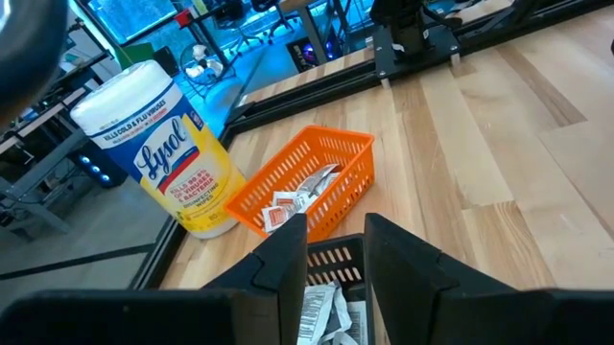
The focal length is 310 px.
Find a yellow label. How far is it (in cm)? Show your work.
Pixel: (164, 144)
Edge pixels: (134, 113), (218, 225)
Apparent size = √((218 - 134)² + (225 - 113)²) = 140 px
True size ≈ 16.6 cm
Distance from the camera = focal length × true size / apparent size = 310 × 16.6 / 140 = 36.8 cm
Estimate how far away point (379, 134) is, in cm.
43.1
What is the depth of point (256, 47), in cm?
425.9
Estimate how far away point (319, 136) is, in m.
0.40
